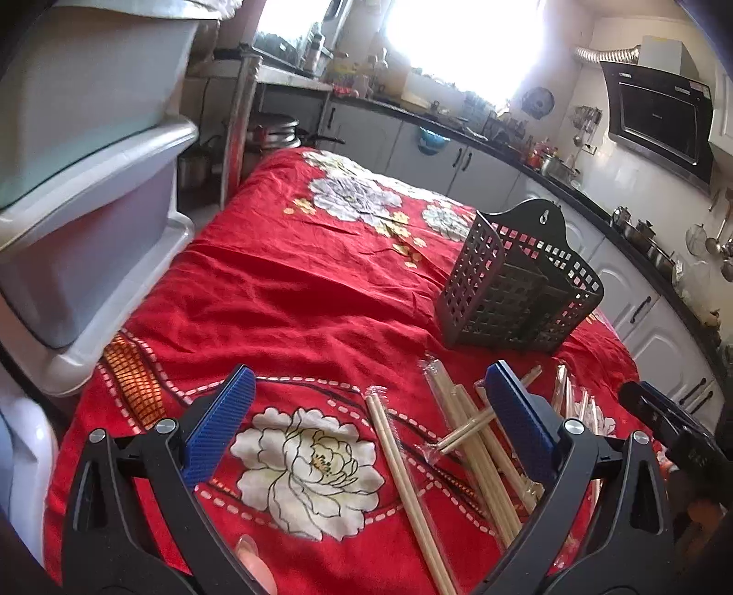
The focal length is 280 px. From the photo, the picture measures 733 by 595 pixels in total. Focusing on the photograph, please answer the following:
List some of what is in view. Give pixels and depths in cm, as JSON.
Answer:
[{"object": "red cloth-covered table", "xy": [293, 283], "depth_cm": 26.0}, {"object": "caddy", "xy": [517, 288], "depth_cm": 23.1}]

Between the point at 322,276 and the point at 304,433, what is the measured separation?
0.151m

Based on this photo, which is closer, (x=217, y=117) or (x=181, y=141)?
(x=181, y=141)

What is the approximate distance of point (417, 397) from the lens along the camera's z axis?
21.9 cm

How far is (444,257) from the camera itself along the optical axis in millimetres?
405

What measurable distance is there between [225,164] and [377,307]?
1.081ft

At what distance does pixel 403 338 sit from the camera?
0.835 ft

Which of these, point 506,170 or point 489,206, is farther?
point 489,206

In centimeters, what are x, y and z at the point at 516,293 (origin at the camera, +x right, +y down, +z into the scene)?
(13.9, 0.1, 23.6)

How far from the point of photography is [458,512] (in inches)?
5.72

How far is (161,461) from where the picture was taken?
1.84 inches

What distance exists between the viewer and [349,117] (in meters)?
1.317

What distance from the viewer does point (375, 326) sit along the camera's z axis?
0.256m

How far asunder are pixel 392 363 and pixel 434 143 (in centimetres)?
144.8

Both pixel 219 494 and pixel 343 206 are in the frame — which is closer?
pixel 219 494

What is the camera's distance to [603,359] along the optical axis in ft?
1.055

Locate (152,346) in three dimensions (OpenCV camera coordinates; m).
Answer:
(-0.167, 0.043, 0.171)

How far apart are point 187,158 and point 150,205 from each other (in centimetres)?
45.9
